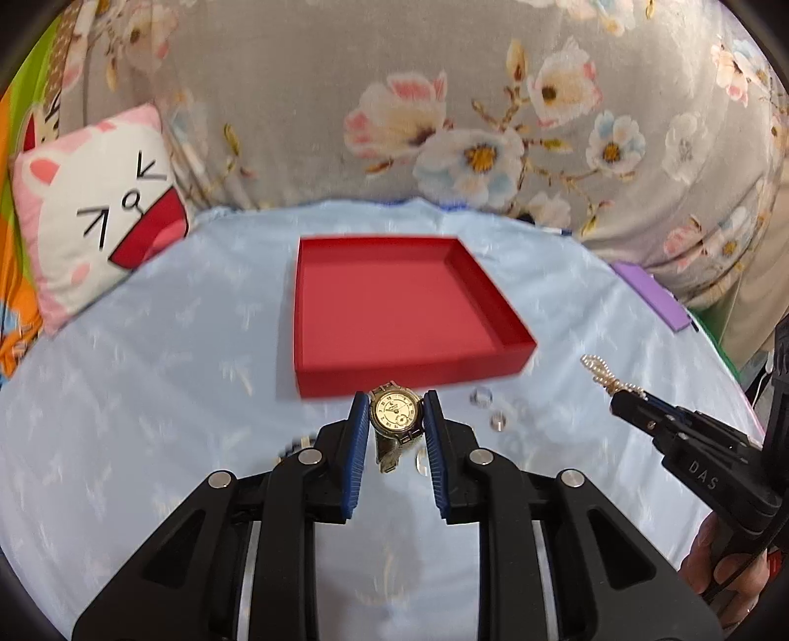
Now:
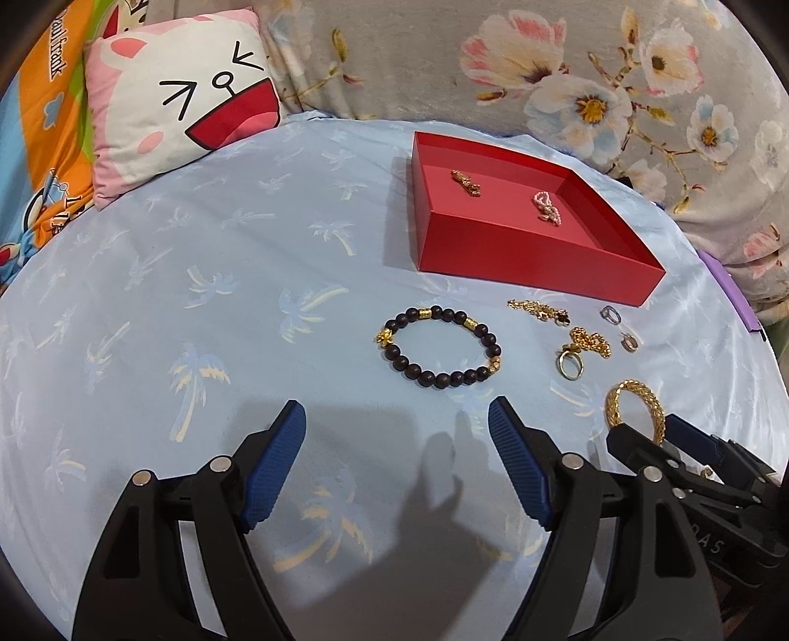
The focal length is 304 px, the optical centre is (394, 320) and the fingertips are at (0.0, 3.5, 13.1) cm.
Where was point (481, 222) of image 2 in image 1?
[343, 370]
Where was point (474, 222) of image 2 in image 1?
[337, 371]
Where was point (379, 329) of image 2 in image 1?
[275, 460]
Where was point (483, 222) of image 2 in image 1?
[345, 370]
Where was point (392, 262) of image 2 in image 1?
[283, 393]
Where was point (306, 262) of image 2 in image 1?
[219, 406]
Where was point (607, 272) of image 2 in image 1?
[468, 367]
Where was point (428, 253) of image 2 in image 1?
[303, 391]
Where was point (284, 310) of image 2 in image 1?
[211, 452]
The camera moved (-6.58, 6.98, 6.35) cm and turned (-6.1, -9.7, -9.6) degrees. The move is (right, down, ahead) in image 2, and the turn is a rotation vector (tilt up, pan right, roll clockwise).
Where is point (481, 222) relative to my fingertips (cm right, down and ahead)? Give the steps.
In image 1: (343, 370)
Lens distortion: small
With the camera's turn undone = (343, 370) rotated by (6.1, 9.7, 9.6) degrees = (390, 332)
Shift in y = 332 - 222 = 110 px
Pixels from centre = 332 - 320 = 12 px
Depth = (focal length × move down - pixels from centre × move ahead) / shift = (304 × 6.98 - 12 × 6.35) / 110 = (2121.92 - 76.2) / 110 = 2045.72 / 110 = 18.6 cm
Right of the camera ≈ 5.6 cm
Down from the camera ≈ -6.4 cm
From the fingertips = (right, down, depth) - fingertips = (5.6, -6.4, 18.6) - (0.0, 3.5, 13.1) = (5.6, -9.9, 5.5) cm
Between the fingers? no
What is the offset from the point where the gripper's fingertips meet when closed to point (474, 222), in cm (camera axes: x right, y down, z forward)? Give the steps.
In image 1: (337, 371)
Lens distortion: small
With the camera's turn undone = (337, 371) rotated by (6.1, 9.7, 9.6) degrees = (384, 332)
Shift in y = 332 - 222 = 110 px
Pixels from centre = 332 - 320 = 12 px
Depth = (focal length × move down - pixels from centre × move ahead) / shift = (304 × 6.98 - 12 × 6.35) / 110 = (2121.92 - 76.2) / 110 = 2045.72 / 110 = 18.6 cm
Right of the camera ≈ 5.1 cm
Down from the camera ≈ -6.3 cm
From the fingertips = (right, down, depth) - fingertips = (5.1, -6.3, 18.6) - (0.0, 3.5, 13.1) = (5.1, -9.8, 5.5) cm
Between the fingers? no
